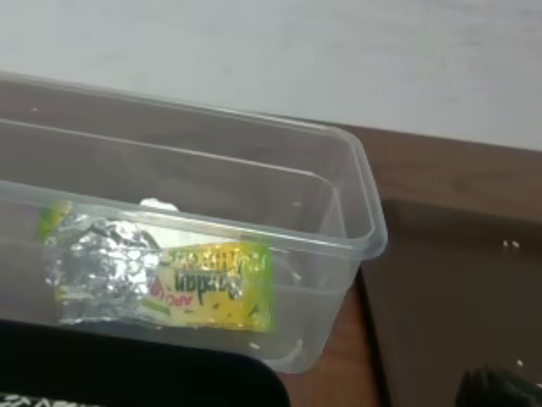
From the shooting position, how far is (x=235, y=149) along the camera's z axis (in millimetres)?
372

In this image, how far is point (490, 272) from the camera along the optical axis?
0.44m

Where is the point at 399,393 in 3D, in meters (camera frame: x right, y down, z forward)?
(0.069, 0.104, 0.324)

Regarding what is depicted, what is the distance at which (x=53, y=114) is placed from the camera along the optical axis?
36.4cm

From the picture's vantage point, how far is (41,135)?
36.8 cm

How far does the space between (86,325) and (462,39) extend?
47.5 centimetres

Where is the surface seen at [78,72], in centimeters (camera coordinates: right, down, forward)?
(-20.5, -13.9, 58.3)

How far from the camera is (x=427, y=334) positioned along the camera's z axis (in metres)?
0.37

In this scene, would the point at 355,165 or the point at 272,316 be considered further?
the point at 355,165

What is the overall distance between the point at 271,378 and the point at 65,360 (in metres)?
0.10

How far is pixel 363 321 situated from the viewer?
36.7 centimetres

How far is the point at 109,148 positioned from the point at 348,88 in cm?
32.0

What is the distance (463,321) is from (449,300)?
0.063 ft

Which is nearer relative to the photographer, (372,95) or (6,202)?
(6,202)

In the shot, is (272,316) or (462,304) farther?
(462,304)

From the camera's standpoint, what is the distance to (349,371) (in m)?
0.33

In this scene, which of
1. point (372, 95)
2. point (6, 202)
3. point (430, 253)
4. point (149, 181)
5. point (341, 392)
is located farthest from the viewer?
point (372, 95)

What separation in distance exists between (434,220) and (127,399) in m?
0.31

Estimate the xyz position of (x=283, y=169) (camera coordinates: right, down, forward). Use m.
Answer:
(0.007, -0.023, 0.378)

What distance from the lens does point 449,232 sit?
1.574 feet

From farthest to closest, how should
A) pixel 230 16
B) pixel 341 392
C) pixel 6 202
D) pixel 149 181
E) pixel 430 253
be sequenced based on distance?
pixel 230 16, pixel 430 253, pixel 149 181, pixel 341 392, pixel 6 202

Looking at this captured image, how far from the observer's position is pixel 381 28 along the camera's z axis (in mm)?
586

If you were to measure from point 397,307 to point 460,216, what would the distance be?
0.15 m
